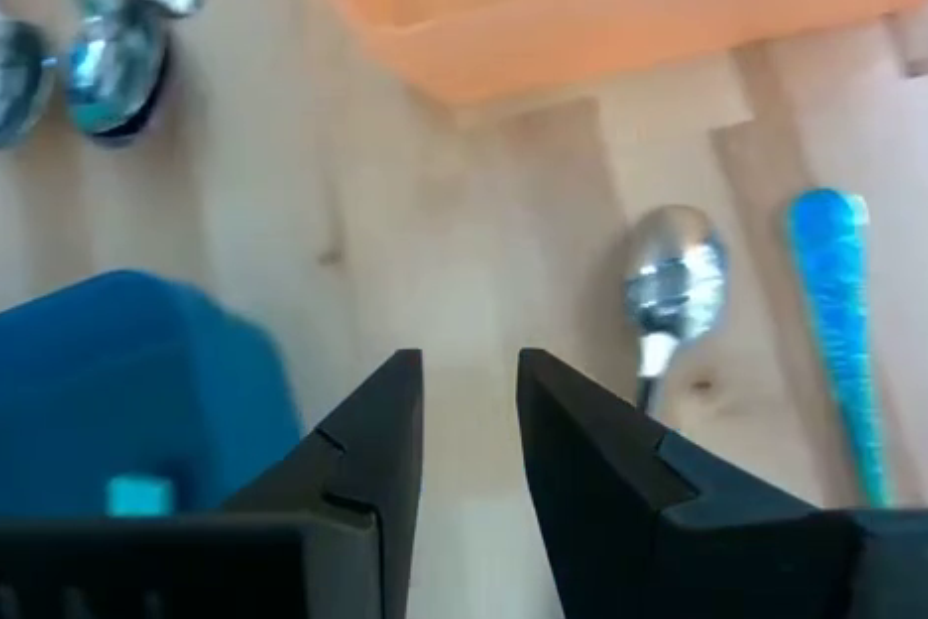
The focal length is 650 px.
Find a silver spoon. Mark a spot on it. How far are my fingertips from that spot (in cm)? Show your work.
Where the fingertips would meet: at (487, 384), depth: about 10.9 cm
Silver spoon: at (675, 280), depth: about 18.8 cm
Ahead = object depth - fingertip depth = 18.8 - 10.9 = 7.9 cm
Right of the fingertips: about 6.3 cm
Down from the fingertips: about -1.7 cm
Distance = sqrt(ahead^2 + right^2 + down^2) = sqrt(7.9^2 + 6.3^2 + (-1.7)^2) = 10.2 cm
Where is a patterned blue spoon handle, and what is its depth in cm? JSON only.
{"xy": [829, 211], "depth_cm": 18.3}
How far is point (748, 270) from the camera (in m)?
0.19
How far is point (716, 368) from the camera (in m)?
0.19
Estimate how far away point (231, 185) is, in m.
0.22
